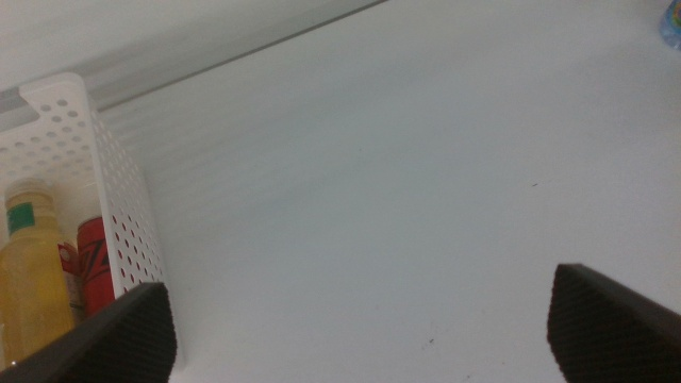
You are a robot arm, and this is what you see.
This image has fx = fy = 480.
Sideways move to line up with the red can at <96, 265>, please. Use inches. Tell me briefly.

About 8.4 in left, I think.

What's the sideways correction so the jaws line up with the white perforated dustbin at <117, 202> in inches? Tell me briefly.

7.5 in left to line up with the white perforated dustbin at <117, 202>.

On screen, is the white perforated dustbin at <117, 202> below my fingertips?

No.

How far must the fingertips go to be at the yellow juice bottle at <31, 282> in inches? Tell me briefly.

Distance is 15.8 in.

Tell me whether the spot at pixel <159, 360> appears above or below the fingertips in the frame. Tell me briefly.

The spot at pixel <159, 360> appears below the fingertips in the frame.

